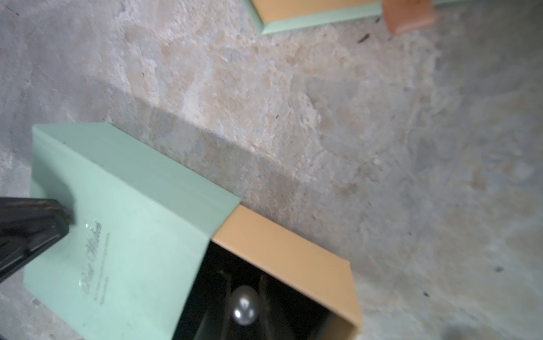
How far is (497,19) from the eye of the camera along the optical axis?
0.254ft

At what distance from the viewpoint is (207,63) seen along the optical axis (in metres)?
0.097

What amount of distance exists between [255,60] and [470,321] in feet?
0.448

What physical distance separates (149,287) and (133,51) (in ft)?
0.355

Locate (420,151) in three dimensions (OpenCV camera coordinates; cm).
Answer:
(5.7, -0.7, 8.9)

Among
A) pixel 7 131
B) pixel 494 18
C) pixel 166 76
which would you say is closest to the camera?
pixel 494 18

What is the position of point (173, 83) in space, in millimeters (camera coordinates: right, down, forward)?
(-50, -41, 101)

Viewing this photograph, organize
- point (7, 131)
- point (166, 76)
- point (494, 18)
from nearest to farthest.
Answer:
point (494, 18) → point (166, 76) → point (7, 131)

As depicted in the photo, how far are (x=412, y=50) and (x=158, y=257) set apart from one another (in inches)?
4.76

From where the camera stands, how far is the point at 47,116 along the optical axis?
0.395 ft

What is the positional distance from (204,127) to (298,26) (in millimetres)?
59

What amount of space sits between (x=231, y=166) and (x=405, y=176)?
7.5cm

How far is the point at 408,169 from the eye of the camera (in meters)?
0.091

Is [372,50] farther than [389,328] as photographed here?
No

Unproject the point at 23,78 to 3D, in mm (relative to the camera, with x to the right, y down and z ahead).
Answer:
(-162, -56, 118)

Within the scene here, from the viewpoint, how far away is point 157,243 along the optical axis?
7.9 cm

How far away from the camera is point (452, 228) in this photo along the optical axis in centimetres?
9.2

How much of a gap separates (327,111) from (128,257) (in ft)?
0.334

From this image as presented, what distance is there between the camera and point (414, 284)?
0.325ft

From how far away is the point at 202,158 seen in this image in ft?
0.347

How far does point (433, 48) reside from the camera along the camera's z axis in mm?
82

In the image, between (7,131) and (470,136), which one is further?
(7,131)
